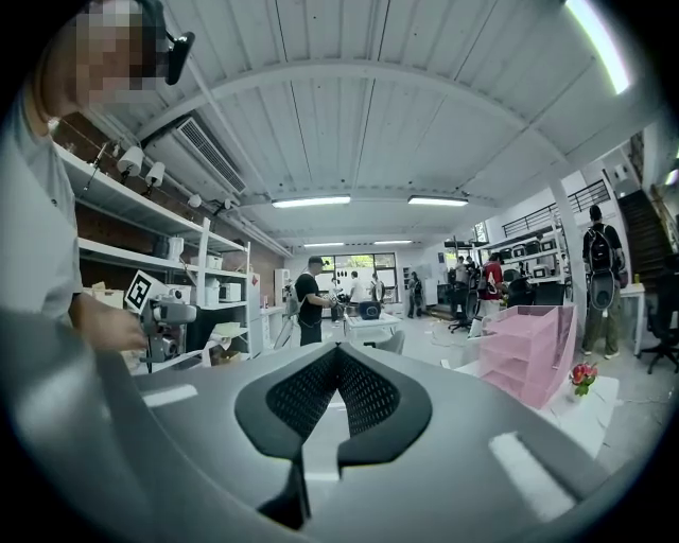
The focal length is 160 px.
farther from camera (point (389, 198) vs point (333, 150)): point (389, 198)
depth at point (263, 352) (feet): 8.8
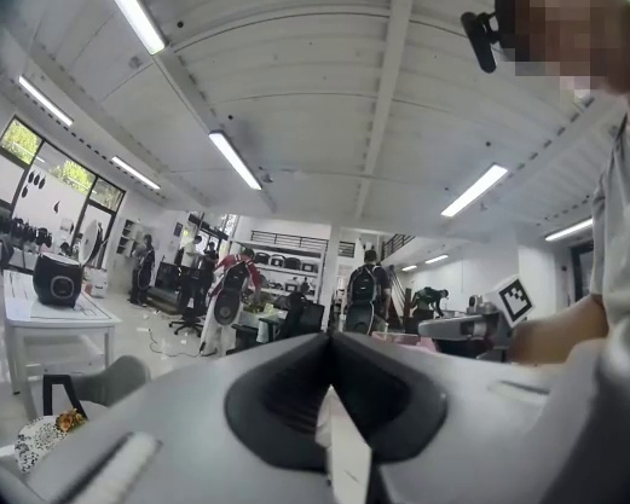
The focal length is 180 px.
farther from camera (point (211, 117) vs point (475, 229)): point (475, 229)
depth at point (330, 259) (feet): 12.1
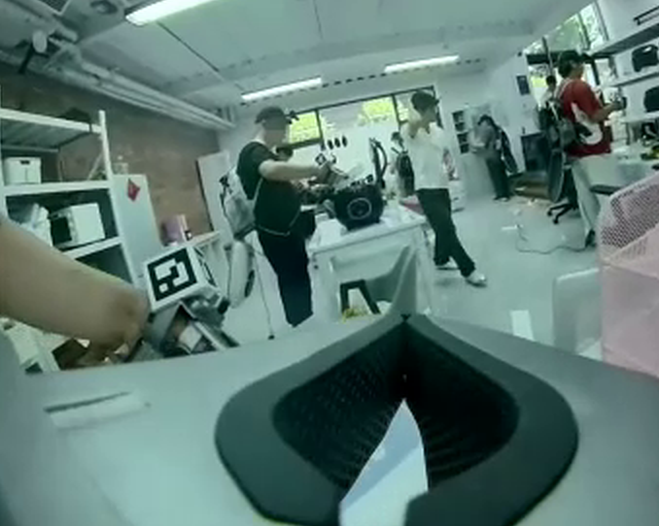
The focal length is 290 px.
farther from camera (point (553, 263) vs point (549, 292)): point (553, 263)
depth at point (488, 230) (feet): 10.3
